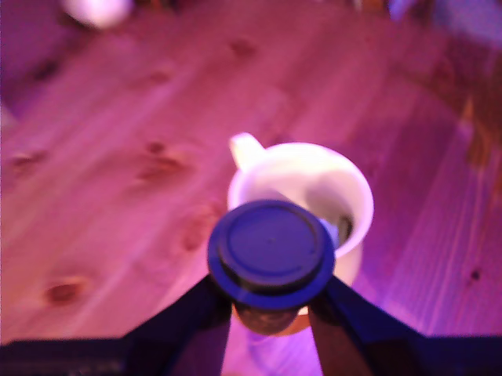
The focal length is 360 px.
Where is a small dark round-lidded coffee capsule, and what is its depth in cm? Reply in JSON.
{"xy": [271, 256], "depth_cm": 9.2}
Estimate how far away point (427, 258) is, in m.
0.28
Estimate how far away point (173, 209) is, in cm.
31.0
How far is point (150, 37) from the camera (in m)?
0.46
